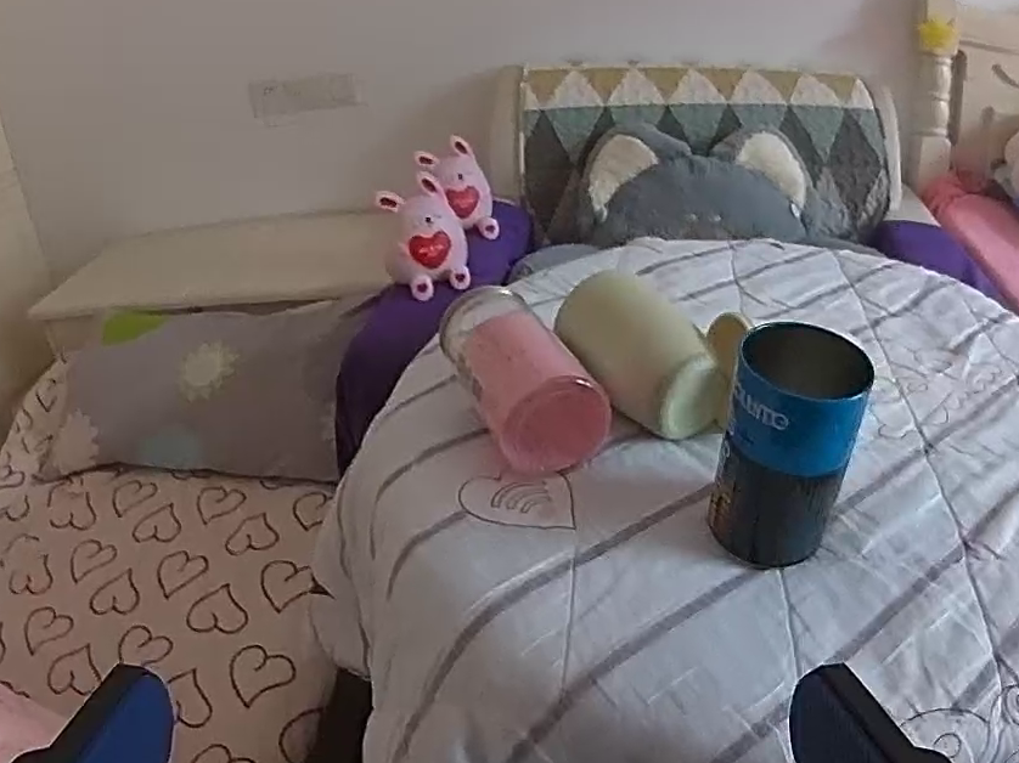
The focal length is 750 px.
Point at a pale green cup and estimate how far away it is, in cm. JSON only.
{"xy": [645, 351], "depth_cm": 43.6}
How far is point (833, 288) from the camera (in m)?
0.60
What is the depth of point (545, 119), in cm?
124.3
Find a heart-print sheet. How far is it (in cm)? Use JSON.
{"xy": [128, 578], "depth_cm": 103.7}
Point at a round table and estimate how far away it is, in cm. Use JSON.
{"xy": [919, 627], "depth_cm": 31.2}
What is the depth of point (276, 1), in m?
1.36
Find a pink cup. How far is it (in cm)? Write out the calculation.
Location: (529, 396)
Opposite edges: (475, 409), (570, 352)
Size in pixels = √((570 − 475)² + (409 − 352)²) = 111 px
Actual size ≈ 6.4 cm
Depth = focal length × actual size ÷ size in pixels = 750 × 6.4 ÷ 111 = 43.2 cm
